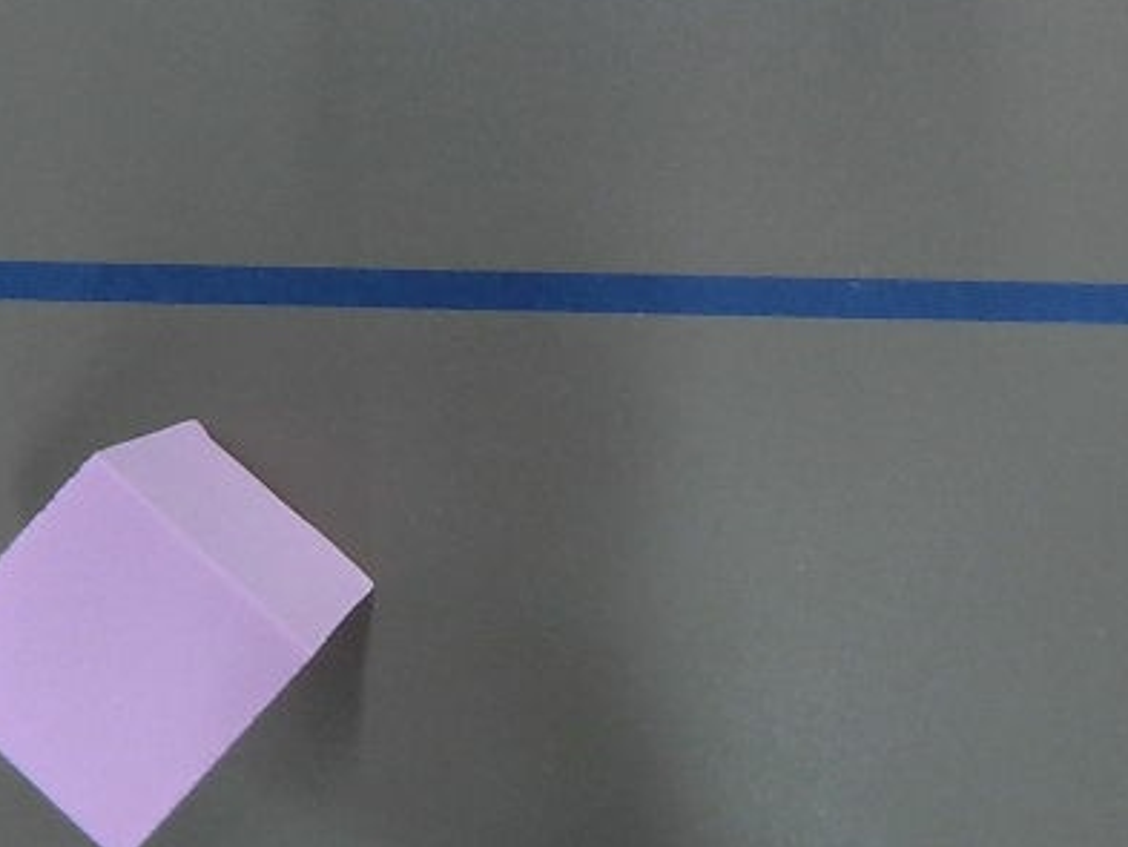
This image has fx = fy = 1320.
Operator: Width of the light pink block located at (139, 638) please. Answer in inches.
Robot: 2.4
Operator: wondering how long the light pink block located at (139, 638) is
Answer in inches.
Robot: 3.4
